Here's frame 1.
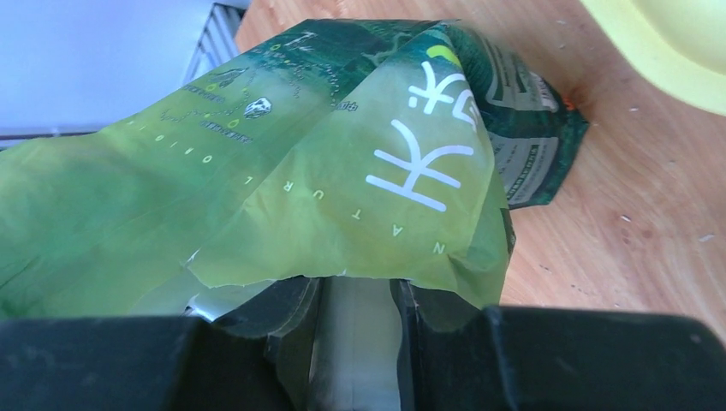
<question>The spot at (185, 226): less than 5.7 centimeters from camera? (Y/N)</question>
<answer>N</answer>
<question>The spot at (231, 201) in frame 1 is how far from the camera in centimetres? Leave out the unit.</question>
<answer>13.6</answer>
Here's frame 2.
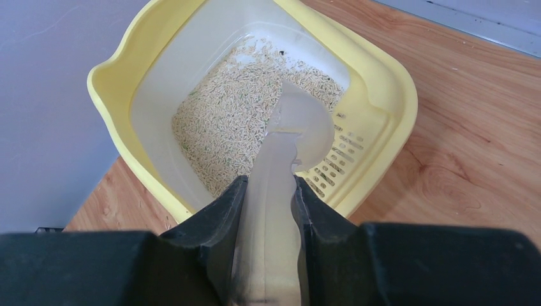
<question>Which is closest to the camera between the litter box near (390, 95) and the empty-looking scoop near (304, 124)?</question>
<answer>empty-looking scoop</answer>
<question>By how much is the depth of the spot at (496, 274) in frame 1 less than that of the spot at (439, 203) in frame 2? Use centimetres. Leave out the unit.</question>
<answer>15.9</answer>
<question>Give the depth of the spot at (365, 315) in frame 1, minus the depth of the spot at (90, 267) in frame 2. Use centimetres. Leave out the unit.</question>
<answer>6.8</answer>
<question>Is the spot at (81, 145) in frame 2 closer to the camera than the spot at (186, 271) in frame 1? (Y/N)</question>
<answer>N</answer>
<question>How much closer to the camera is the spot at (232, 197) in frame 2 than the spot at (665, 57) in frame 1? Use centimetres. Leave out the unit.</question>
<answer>2.5</answer>
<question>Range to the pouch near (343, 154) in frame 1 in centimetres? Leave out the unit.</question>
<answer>12.7</answer>
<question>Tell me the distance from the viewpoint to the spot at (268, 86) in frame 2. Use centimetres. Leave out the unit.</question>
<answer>40.7</answer>
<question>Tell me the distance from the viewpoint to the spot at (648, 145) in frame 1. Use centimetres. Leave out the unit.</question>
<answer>20.9</answer>
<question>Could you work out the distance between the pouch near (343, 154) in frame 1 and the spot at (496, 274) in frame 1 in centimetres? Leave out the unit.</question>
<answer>6.4</answer>
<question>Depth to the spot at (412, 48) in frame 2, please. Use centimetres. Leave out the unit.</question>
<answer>33.4</answer>
